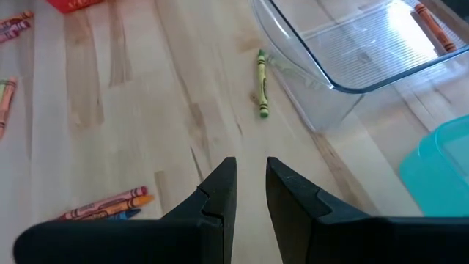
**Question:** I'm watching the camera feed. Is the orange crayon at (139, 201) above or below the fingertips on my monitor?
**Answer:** In the photo, the orange crayon at (139, 201) is below the fingertips.

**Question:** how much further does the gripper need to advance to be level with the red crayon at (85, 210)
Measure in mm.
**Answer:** 91 millimetres ahead.

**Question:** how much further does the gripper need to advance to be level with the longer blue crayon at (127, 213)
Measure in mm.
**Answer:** 86 millimetres ahead.

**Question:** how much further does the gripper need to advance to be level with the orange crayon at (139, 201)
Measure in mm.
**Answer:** 93 millimetres ahead.

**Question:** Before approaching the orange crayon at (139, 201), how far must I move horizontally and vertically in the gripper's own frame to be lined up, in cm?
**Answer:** It's 10.0 centimetres to the left and 8.8 centimetres down.

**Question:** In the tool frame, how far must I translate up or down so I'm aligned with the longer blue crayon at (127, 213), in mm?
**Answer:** You'd move 96 millimetres down.

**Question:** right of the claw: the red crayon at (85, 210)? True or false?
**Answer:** false

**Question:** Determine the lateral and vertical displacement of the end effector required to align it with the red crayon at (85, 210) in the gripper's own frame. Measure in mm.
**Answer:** The alignment correction needed for the red crayon at (85, 210) in the gripper's frame is 154 millimetres to the left and 97 millimetres down.

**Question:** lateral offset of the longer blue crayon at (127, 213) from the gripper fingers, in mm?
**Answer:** My estimate is 110 millimetres to the left.

